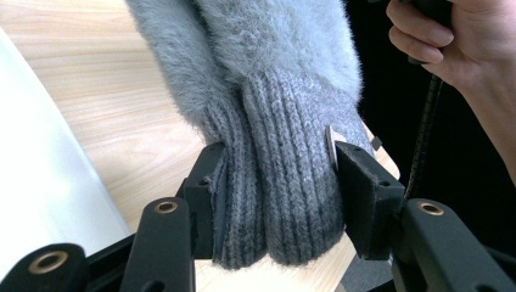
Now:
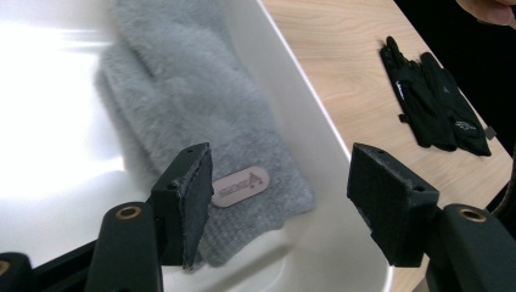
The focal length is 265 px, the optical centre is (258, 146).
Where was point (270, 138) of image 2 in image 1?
hidden
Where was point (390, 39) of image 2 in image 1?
hidden
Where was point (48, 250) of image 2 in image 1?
out of view
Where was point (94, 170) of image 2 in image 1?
out of view
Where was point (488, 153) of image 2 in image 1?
hidden
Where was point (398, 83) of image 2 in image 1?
hidden
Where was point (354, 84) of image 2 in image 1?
hidden
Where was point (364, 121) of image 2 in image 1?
hidden
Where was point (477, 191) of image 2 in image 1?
hidden
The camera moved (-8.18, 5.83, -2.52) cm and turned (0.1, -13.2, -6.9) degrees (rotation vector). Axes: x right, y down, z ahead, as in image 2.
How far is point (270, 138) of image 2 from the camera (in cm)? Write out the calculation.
Match in image 1: hidden, so can't triangulate
Depth ~ 17.9 cm
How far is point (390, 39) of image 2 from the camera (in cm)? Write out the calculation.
Match in image 1: hidden, so can't triangulate
Depth ~ 46.4 cm
